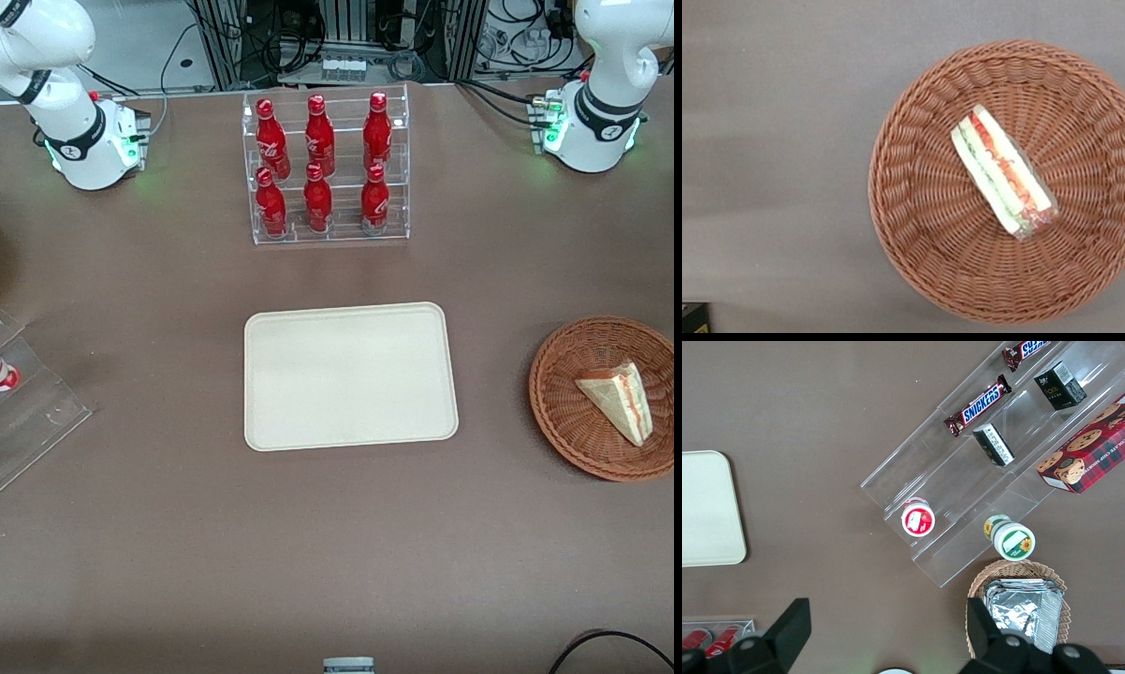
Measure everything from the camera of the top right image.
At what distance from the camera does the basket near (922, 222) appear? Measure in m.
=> 0.612 m.
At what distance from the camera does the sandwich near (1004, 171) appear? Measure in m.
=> 0.506 m.
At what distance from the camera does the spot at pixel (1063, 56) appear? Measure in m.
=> 0.532 m.
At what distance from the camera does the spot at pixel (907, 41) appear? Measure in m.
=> 0.610 m.
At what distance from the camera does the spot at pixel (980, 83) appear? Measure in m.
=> 0.582 m.
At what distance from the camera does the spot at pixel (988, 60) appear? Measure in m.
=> 0.549 m.
